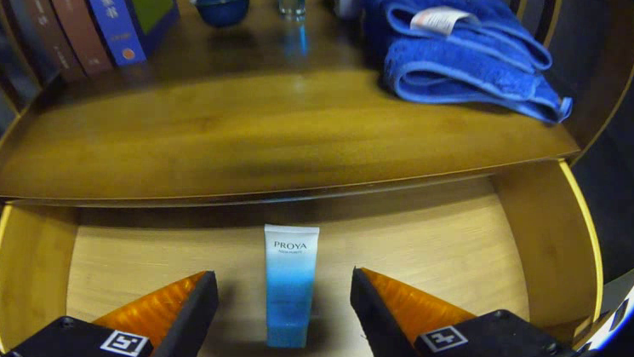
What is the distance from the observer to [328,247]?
239 mm

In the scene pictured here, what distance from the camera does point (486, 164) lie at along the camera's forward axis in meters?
0.154

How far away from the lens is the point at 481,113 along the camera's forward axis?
18.3 cm

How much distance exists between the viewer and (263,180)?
5.61 inches

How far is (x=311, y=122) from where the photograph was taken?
6.68 inches

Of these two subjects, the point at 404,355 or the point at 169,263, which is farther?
the point at 169,263

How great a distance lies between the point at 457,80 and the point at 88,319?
405mm

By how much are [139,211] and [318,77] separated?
0.230 m

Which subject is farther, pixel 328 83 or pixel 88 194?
pixel 328 83

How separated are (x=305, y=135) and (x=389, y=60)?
8.3 cm

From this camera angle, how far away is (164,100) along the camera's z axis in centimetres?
18.3

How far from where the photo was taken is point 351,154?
155 mm

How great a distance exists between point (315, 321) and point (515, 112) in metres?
0.258

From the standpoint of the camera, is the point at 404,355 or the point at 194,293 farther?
the point at 194,293

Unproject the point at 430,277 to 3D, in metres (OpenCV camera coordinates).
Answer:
(0.105, 0.103, 0.224)

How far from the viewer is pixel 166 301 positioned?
0.330ft

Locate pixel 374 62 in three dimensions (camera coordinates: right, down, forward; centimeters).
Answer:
(5.3, -11.4, 22.0)

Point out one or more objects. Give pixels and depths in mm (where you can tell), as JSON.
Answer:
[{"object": "folded blue towel", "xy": [456, 54], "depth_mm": 151}, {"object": "white-and-blue tube", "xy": [290, 284]}, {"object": "small blue lidded bowl", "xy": [222, 2], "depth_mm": 218}, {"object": "countertop", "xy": [260, 135], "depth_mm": 162}, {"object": "wooden drawer", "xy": [31, 271]}]
